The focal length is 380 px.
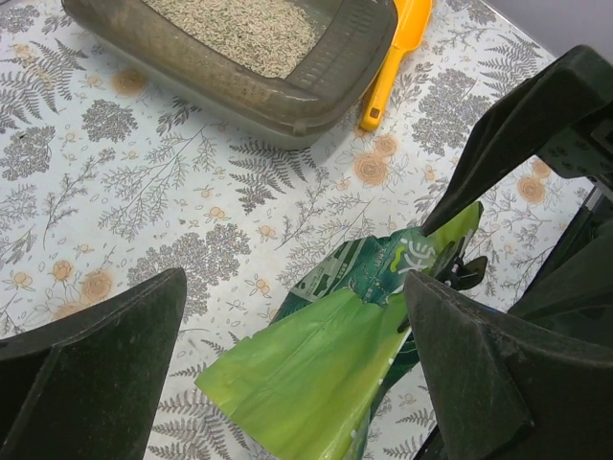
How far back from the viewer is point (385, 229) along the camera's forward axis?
443 mm

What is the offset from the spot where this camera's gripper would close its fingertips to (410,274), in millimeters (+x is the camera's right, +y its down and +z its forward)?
(45, -2, -4)

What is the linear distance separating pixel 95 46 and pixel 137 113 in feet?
0.371

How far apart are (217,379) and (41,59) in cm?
45.1

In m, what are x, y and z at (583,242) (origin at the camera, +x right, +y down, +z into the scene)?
(0.361, 0.012, 0.470)

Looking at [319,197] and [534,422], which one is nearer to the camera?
[534,422]

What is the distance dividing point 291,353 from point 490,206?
35.3 centimetres

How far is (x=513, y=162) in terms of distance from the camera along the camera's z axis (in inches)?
6.91

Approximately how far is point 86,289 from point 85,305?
0.015 meters

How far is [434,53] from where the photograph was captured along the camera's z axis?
0.543m

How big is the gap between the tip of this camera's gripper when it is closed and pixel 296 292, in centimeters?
20.1

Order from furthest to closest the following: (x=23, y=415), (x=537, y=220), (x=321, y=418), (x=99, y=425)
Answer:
1. (x=537, y=220)
2. (x=321, y=418)
3. (x=99, y=425)
4. (x=23, y=415)

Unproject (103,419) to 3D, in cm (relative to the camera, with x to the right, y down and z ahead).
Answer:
(-4.7, 4.5, 8.9)

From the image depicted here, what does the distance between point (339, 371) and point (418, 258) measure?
12.7cm

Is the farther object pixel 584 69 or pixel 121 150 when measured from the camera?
pixel 121 150

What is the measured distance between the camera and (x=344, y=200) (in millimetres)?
447

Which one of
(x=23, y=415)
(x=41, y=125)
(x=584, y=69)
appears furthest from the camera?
(x=41, y=125)

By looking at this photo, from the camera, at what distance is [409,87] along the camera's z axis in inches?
20.32

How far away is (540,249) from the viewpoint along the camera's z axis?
46.5 cm

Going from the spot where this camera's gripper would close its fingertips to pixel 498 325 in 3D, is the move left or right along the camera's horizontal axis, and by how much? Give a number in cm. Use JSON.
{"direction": "right", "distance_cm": 4.9}

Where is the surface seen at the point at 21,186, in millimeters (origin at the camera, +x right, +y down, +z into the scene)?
(-298, -51, 399)

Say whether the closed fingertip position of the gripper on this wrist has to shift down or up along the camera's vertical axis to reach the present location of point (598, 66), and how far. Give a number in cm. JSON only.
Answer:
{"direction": "up", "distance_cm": 7.6}

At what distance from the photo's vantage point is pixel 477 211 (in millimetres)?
285

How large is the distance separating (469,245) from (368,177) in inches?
5.82

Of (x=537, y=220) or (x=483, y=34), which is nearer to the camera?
(x=537, y=220)

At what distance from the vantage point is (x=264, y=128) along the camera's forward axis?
394mm

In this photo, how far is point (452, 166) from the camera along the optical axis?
19.10 inches
